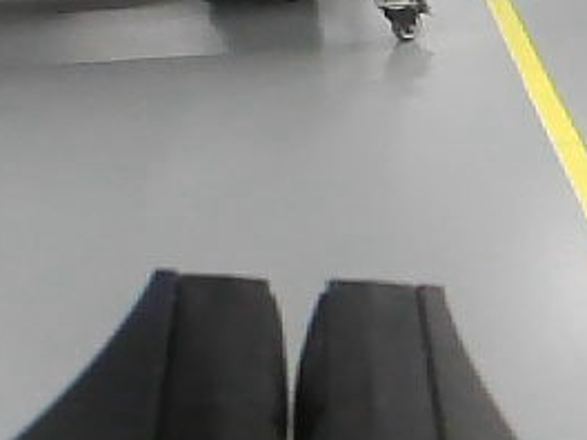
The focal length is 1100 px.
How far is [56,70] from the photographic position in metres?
2.403

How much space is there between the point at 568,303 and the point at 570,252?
0.137 m

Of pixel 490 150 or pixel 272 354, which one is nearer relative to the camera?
pixel 272 354

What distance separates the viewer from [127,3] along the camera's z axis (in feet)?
8.940

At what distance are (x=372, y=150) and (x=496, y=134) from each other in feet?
0.791

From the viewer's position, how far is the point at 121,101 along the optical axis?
7.404ft

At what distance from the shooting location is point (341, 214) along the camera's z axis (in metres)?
1.852

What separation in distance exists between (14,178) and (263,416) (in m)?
1.966

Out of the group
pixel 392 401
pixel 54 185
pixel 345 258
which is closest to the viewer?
pixel 392 401

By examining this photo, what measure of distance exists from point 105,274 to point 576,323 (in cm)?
70.9

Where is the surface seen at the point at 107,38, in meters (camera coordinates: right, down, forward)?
(-0.434, -0.425, 2.543)

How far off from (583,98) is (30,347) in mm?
1200

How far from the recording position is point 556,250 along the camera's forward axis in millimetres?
1748

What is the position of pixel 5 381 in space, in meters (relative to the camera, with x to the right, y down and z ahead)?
(-0.393, 0.219, 1.527)

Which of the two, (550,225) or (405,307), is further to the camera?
(550,225)

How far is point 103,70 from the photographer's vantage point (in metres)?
2.394

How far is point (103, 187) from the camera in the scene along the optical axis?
1.953m

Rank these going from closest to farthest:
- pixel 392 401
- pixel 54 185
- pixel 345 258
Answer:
pixel 392 401
pixel 345 258
pixel 54 185

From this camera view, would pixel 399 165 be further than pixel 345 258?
Yes

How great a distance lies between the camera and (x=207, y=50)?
2.456 m

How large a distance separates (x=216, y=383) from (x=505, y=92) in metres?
2.186

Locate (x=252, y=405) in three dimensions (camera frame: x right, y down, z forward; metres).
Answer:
(-0.004, 0.016, 0.100)

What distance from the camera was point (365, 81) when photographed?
228.7 centimetres
